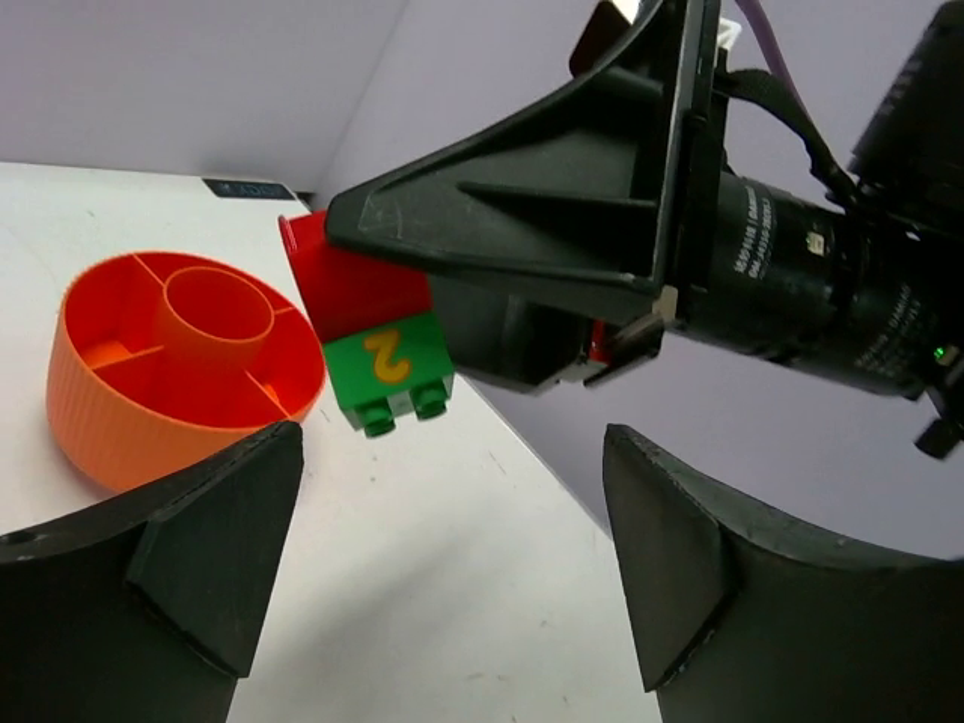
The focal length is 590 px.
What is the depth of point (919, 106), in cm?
17.2
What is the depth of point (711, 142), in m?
0.169
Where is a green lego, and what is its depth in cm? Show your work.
Position in the image: (389, 369)
Opposite edges: (336, 394), (449, 358)
Size in pixels = sqrt((449 - 336)^2 + (394 - 358)^2) = 119 px
True size ≈ 3.1 cm
Depth = focal length * true size / size in pixels = 590 * 3.1 / 119 = 15.4 cm
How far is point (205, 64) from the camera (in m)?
0.551
